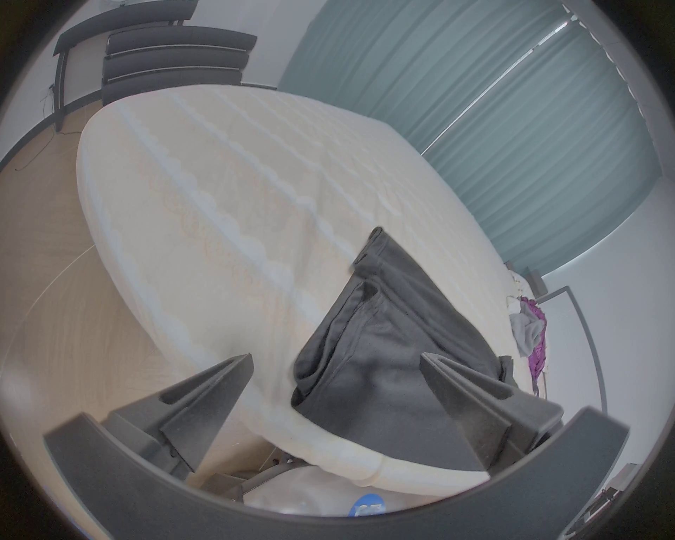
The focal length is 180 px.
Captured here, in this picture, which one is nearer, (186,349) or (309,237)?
(186,349)

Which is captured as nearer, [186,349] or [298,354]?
[186,349]

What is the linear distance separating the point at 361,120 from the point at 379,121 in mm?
392

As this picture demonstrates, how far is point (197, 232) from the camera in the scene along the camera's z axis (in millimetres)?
106

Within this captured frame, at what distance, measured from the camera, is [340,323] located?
139mm

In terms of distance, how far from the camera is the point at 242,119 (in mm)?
197

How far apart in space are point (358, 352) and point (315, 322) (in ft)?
0.131

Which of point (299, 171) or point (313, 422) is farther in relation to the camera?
point (299, 171)

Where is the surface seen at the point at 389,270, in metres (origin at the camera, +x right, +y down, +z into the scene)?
(0.054, 0.000, 0.185)

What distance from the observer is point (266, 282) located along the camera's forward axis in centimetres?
12.2

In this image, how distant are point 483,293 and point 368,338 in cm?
45.0

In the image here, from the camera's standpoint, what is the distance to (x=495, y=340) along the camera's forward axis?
1.104 feet

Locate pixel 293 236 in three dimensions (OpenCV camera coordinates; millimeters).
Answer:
(-37, -29, 152)

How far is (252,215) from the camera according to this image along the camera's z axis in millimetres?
139

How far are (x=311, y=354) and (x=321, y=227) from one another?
0.385ft

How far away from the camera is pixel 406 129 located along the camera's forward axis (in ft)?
3.816

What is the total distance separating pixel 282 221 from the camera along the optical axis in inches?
6.03

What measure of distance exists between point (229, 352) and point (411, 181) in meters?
0.558

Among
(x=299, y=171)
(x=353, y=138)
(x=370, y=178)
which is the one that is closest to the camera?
(x=299, y=171)

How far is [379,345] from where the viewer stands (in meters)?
0.142

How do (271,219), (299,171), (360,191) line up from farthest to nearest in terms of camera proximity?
(360,191) > (299,171) > (271,219)

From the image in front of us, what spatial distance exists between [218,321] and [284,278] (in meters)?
0.054

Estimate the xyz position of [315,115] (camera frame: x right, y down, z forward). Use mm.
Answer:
(-52, -373, 356)
